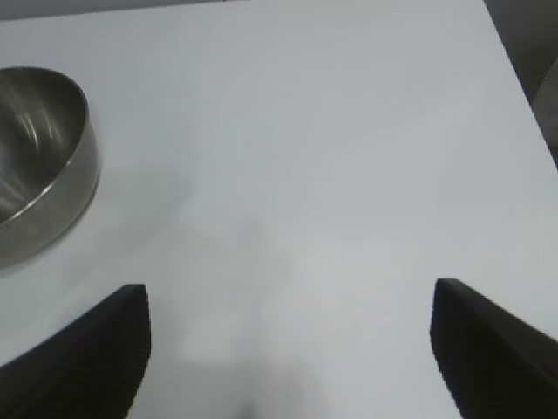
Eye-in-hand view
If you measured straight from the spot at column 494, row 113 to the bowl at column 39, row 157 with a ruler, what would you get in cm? 47.7 centimeters
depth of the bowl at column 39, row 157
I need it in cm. 45.7 centimeters
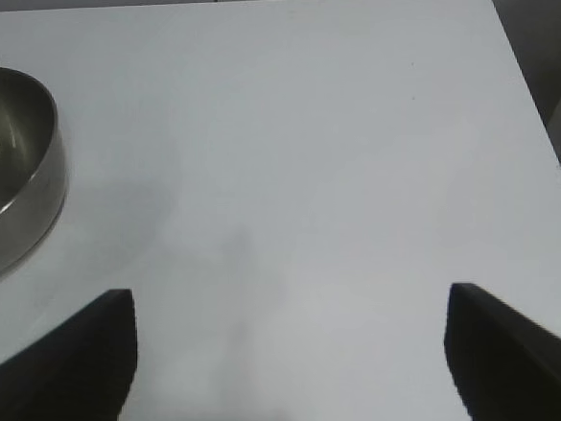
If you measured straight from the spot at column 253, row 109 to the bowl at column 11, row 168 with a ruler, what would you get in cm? 23.3 centimeters
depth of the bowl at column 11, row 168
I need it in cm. 45.0 centimeters
